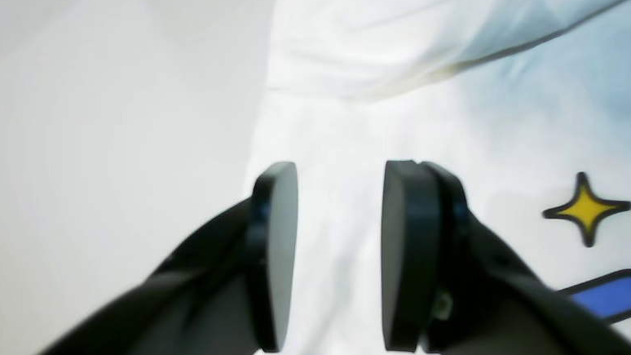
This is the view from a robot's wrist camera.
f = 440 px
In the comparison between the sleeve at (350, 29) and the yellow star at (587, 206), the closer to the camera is the yellow star.
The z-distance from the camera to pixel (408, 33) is 21.5 cm.
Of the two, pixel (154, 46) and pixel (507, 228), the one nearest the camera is pixel (507, 228).
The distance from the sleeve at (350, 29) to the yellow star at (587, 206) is 13.8 cm.
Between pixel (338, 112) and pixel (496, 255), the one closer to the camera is pixel (496, 255).
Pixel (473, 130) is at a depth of 20.1 cm.
